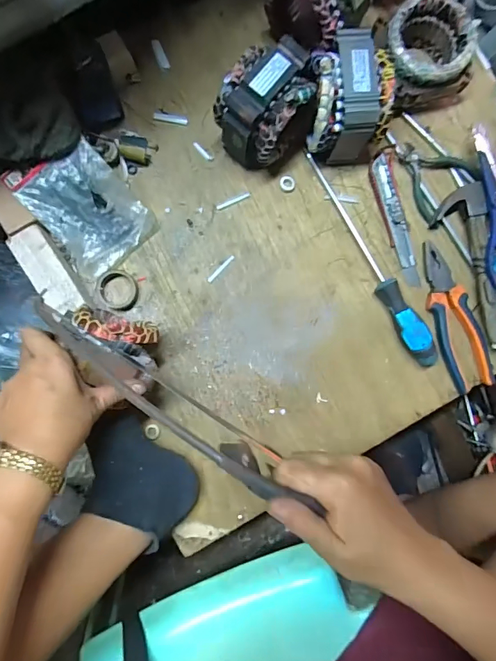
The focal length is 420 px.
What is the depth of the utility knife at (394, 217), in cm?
52.1
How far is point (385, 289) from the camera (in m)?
0.486
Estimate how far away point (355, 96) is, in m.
0.436
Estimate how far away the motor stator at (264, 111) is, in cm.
47.3
